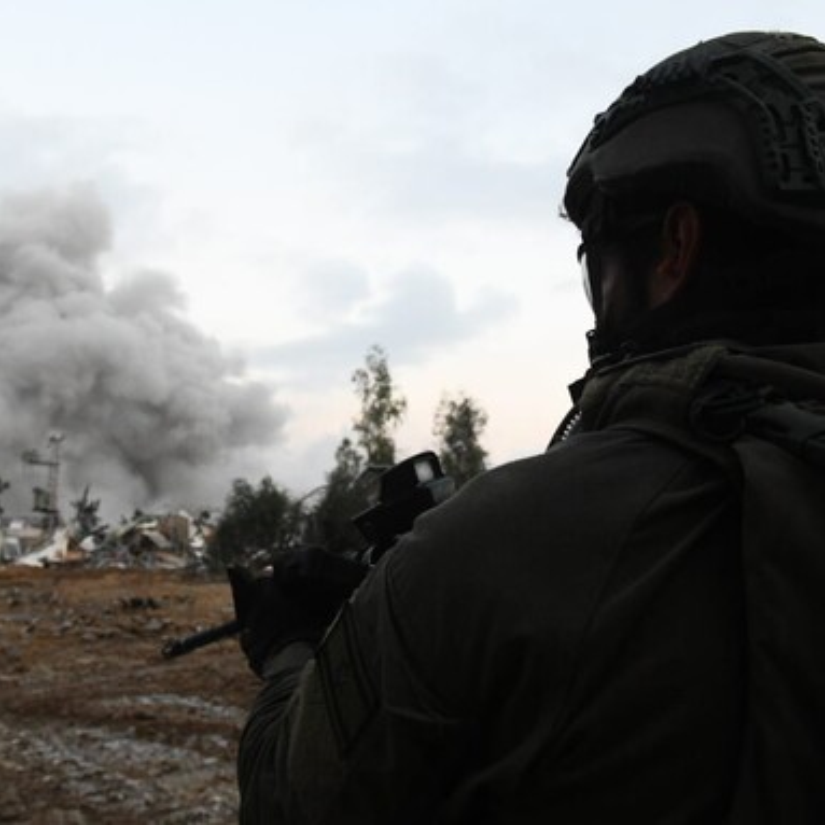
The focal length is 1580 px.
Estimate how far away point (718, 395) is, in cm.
106.6
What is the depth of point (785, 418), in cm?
103.6
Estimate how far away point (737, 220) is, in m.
1.196
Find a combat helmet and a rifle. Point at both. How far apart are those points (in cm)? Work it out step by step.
Combat helmet: pixel (798, 154), depth ≈ 116.7 cm
Rifle: pixel (371, 524), depth ≈ 138.5 cm
Gap across the image ≈ 42.7 cm
Depth gap = 138.5 - 116.7 = 21.8 cm
Distance = √(gap across the image² + depth gap²) = √(42.7² + 21.8²) = 47.9 cm
